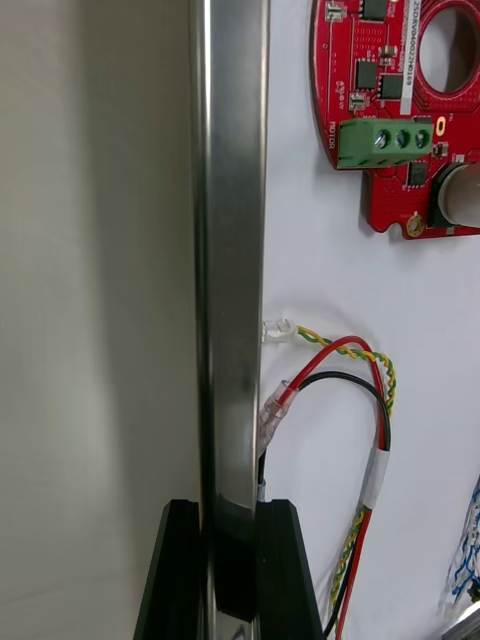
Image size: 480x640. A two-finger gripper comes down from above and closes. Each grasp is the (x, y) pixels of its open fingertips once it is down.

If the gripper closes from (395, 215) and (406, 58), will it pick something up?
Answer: Yes

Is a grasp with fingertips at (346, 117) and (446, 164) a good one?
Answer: No

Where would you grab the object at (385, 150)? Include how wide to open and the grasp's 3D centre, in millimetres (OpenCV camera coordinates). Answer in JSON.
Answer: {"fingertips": [[374, 199], [387, 83]], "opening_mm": 35, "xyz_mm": [49, -58, 129]}

